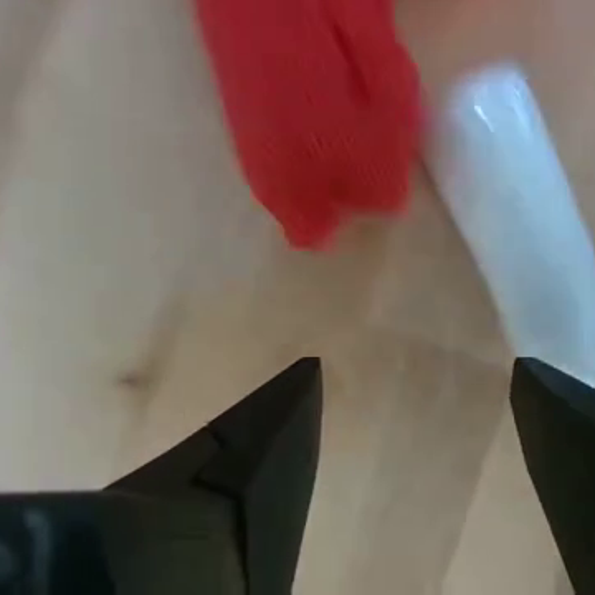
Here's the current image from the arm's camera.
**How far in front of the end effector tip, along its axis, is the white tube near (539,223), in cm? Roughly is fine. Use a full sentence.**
The fingertips would come level with the white tube near (539,223) after a forward move of 3 centimetres.

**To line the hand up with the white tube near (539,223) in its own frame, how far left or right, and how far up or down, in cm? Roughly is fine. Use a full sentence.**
In the gripper's own frame, pointing the fingers straight at the white tube near (539,223) calls for a shift of 3 centimetres to the right and 3 centimetres up.

